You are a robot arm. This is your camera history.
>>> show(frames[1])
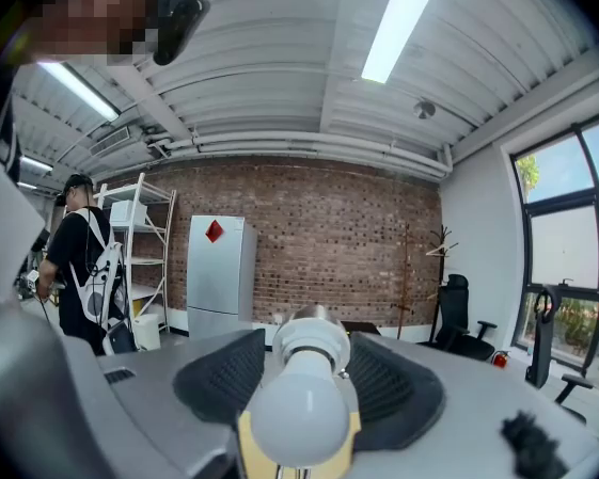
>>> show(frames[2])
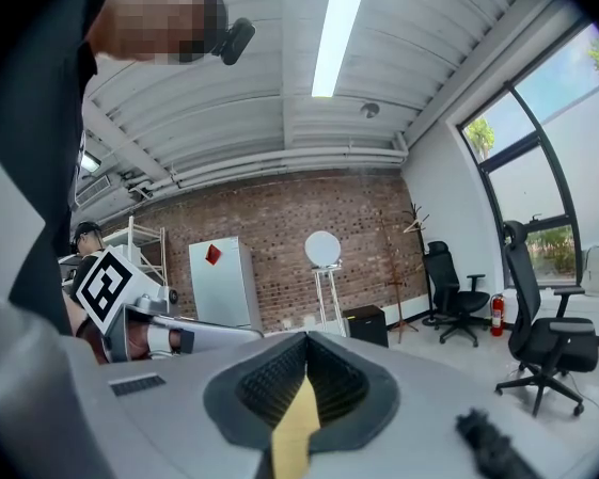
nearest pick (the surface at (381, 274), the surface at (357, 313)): the surface at (357, 313)
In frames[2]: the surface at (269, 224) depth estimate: 2.22m
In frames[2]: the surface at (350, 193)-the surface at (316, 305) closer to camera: the surface at (316, 305)
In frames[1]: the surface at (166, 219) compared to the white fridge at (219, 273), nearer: the white fridge at (219, 273)
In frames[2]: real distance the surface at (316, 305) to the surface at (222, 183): 2.28m
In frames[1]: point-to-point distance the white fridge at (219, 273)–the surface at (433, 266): 2.77m
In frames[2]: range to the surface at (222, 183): 2.32m
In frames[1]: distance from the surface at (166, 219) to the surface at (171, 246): 0.37m
